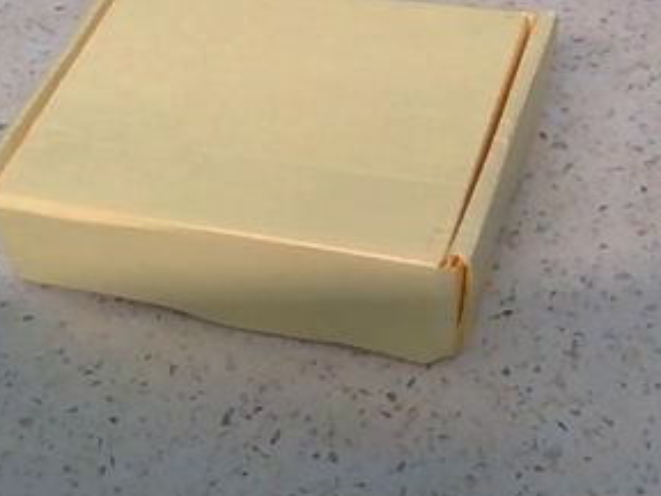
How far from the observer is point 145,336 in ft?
0.917

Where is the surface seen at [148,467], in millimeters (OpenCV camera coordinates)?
(-52, 62, 250)

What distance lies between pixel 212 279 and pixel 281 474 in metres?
0.060

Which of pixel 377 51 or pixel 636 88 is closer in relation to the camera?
pixel 377 51

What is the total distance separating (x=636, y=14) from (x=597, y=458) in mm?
179

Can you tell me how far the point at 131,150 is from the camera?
272 millimetres

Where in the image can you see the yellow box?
(274, 161)

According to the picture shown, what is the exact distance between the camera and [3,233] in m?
0.279

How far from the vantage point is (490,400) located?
249 millimetres

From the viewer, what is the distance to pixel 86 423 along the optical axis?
0.262 m

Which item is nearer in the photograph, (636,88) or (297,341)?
(297,341)

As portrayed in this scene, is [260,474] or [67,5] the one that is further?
[67,5]

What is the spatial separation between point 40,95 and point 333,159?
0.101 m

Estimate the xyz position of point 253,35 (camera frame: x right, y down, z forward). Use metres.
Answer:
(-0.024, -0.066, 0.296)

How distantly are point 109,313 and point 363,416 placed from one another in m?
0.092

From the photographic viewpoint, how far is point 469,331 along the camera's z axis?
255mm

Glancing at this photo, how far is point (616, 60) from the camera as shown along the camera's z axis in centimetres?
32.6

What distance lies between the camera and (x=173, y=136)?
27.3cm
